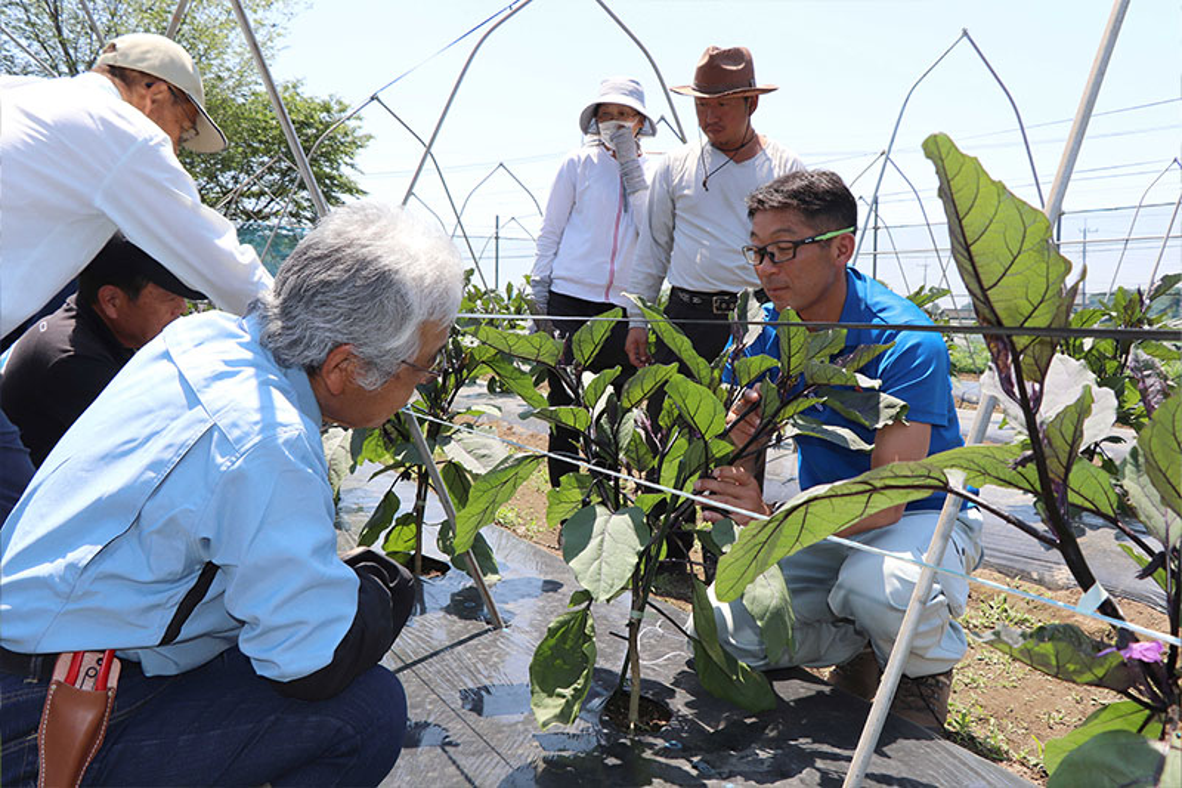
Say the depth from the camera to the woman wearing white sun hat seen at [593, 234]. 3.25 m
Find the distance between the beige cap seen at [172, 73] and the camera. 2.24 m
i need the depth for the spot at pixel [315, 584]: 1.59 m
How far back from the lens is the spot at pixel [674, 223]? 3.01 m
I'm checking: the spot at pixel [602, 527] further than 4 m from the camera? No
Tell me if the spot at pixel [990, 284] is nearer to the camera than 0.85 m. No
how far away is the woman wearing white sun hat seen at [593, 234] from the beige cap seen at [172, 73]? 1.30 m
